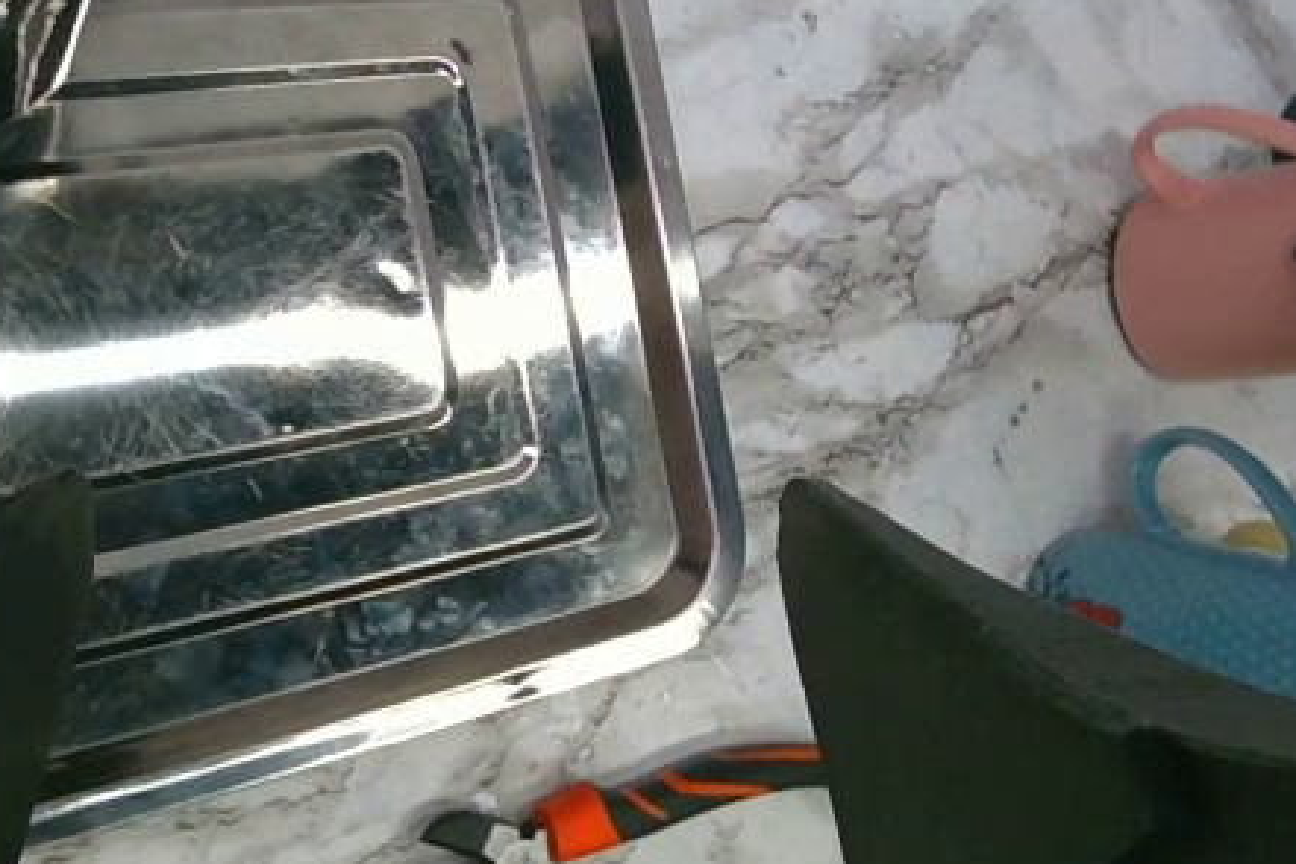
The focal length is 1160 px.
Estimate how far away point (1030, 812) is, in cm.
8.2
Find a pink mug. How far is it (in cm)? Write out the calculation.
Position in the image: (1212, 292)
Endpoints: (1257, 375), (1268, 116)
Size in the image = √((1268 - 1257)² + (375 - 116)²) = 259 px
Physical size ≈ 9.8 cm
Distance = focal length × physical size / size in the image = 1160 × 9.8 / 259 = 43.9 cm
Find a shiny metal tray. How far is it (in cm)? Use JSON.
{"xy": [330, 277], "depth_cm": 33.8}
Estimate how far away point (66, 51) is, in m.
0.275
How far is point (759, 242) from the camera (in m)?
0.399
